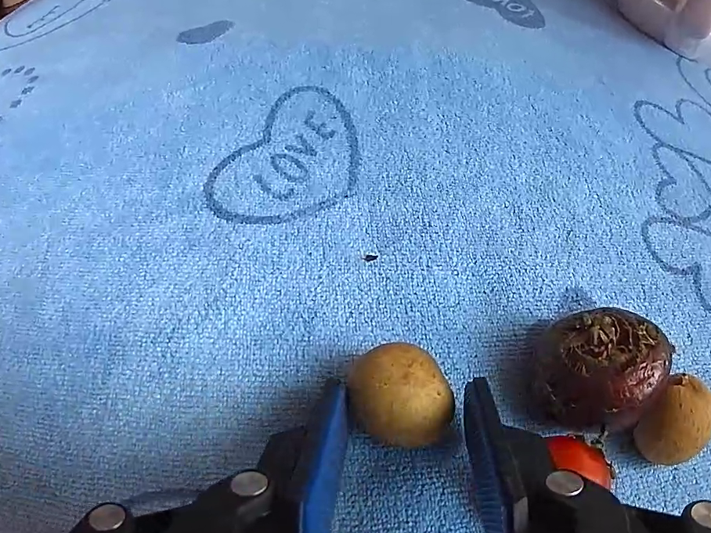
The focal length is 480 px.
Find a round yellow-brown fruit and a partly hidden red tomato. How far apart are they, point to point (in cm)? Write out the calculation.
Round yellow-brown fruit: at (400, 390), depth ≈ 11.1 cm
Partly hidden red tomato: at (574, 454), depth ≈ 10.5 cm
Difference across the image ≈ 4.5 cm
Depth difference = 11.1 − 10.5 = 0.6 cm
Straight-line distance = √(difference across the image² + depth difference²) = √(4.5² + 0.6²) = 4.5 cm
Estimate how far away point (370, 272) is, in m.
0.156
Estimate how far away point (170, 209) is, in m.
0.160
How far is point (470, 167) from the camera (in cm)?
19.4
